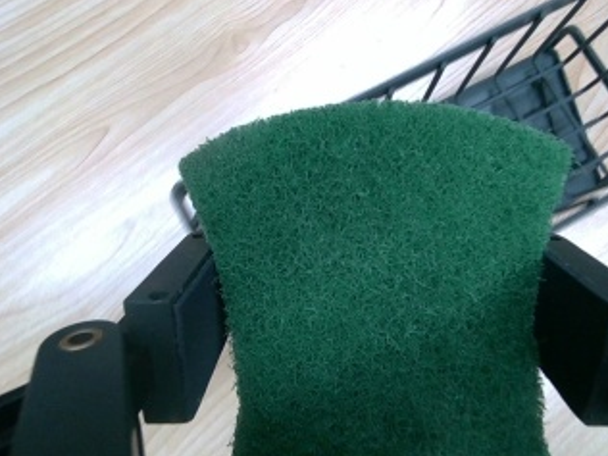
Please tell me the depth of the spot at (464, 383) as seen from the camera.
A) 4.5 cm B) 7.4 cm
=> B)
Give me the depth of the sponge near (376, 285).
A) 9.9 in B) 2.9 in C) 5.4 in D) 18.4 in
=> B)
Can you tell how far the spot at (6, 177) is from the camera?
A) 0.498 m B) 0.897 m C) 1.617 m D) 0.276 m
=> D)
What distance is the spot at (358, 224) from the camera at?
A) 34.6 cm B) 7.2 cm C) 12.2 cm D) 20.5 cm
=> B)
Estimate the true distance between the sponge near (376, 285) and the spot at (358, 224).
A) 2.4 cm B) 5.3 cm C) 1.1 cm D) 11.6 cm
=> C)
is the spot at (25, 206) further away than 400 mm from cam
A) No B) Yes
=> A)
